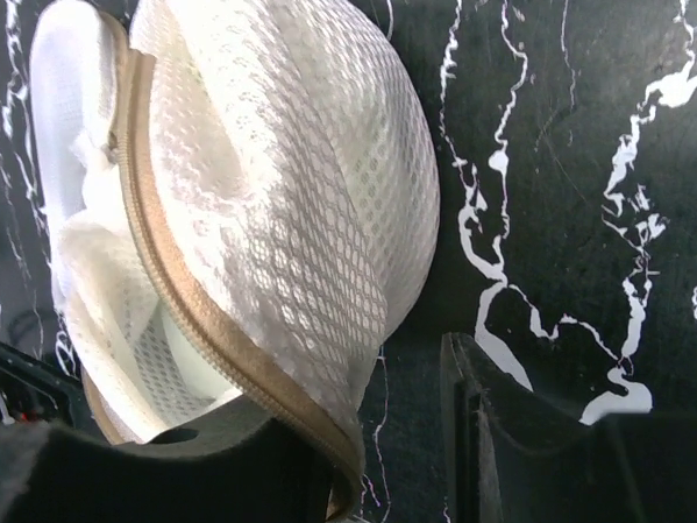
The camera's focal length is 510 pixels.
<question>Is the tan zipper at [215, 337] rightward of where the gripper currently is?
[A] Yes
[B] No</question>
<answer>B</answer>
